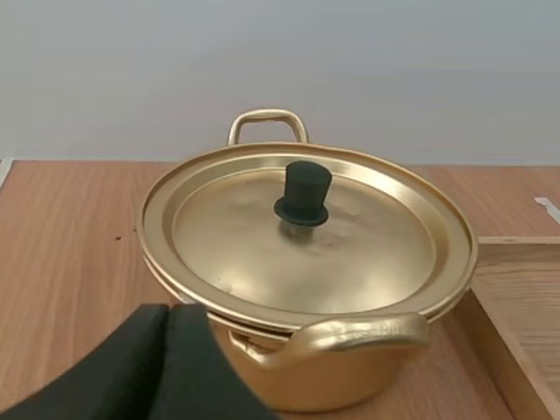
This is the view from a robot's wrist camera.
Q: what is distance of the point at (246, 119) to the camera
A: Around 35.9 cm
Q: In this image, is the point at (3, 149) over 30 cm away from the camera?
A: Yes
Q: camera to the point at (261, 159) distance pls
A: Around 34.3 cm
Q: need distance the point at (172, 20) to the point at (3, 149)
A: Around 18.2 cm
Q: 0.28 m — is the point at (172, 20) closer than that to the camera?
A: No
